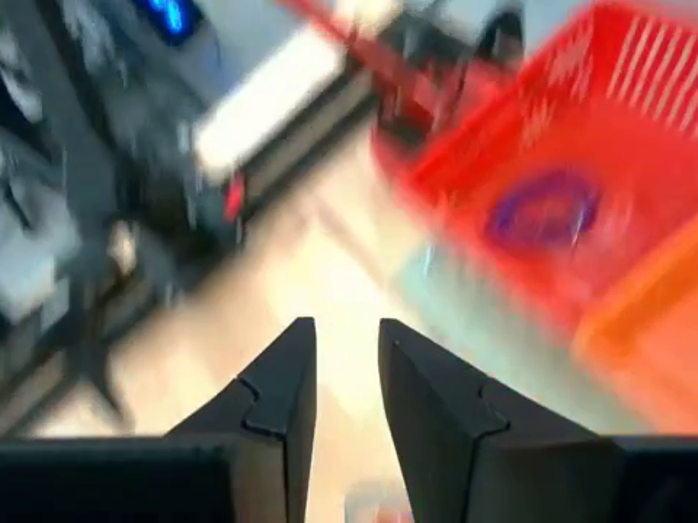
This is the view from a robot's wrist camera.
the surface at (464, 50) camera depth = 0.506 metres
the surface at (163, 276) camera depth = 0.516 metres
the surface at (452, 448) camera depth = 0.067 metres
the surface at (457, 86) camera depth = 0.454 metres
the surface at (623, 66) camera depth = 0.266 metres
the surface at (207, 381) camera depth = 0.481 metres
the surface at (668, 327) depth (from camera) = 0.230 metres
